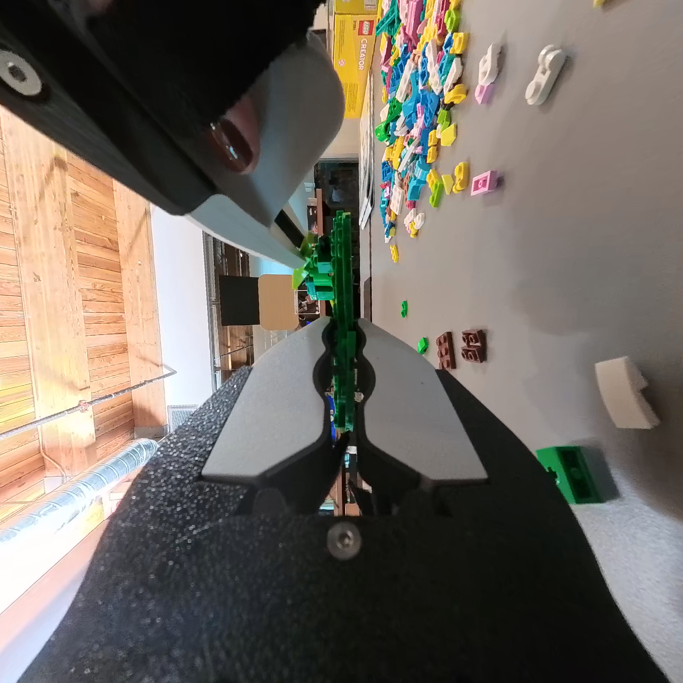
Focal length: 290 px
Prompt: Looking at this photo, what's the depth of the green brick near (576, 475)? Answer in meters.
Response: Depth: 0.087 meters.

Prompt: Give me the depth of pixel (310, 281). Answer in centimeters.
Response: Somewhere near 14.9 centimeters.

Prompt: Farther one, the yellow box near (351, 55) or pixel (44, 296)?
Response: My answer is pixel (44, 296).

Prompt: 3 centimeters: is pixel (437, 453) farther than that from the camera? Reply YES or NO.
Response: YES.

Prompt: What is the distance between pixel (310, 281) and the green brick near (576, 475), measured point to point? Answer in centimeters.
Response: Looks like 12.9 centimeters.

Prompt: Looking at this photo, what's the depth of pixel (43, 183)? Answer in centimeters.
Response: Estimated at 243.3 centimeters.

